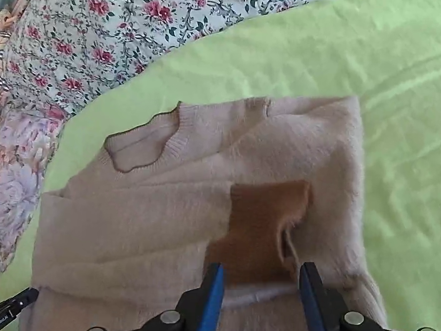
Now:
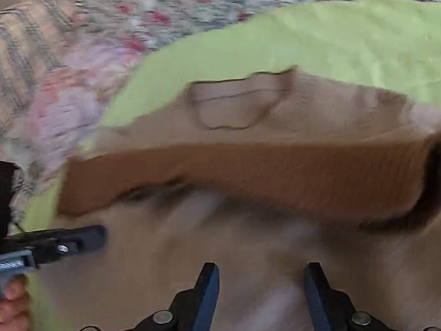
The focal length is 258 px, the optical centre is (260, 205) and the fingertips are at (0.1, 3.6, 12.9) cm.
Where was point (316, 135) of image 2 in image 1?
[202, 153]
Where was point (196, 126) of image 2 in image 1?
[115, 174]
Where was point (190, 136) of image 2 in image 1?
[112, 184]
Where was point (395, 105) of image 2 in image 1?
[259, 108]
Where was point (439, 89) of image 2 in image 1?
[298, 82]
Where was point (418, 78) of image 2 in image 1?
[280, 79]
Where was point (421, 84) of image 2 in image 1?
[283, 84]
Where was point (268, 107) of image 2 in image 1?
[166, 141]
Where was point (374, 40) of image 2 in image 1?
[242, 60]
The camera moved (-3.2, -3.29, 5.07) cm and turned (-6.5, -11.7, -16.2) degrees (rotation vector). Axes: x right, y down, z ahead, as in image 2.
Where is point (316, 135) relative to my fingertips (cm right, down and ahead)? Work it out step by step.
In image 1: (202, 153)
Lens distortion: too large to triangulate
Depth by eye: about 19.9 cm
Right of the camera: about 4.5 cm
Down from the camera: about -5.6 cm
From the fingertips = (right, down, depth) - fingertips = (4.5, -5.6, 19.9) - (0.1, 3.6, 12.9) = (4.4, -9.2, 7.0) cm
Is that point where the fingertips would close? no
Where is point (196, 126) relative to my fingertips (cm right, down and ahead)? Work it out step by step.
In image 1: (115, 174)
Lens distortion: too large to triangulate
Depth by eye: about 27.9 cm
Right of the camera: about -7.4 cm
Down from the camera: about -9.0 cm
From the fingertips = (right, down, depth) - fingertips = (-7.4, -9.0, 27.9) - (0.1, 3.6, 12.9) = (-7.5, -12.6, 15.0) cm
Is that point where the fingertips would close? no
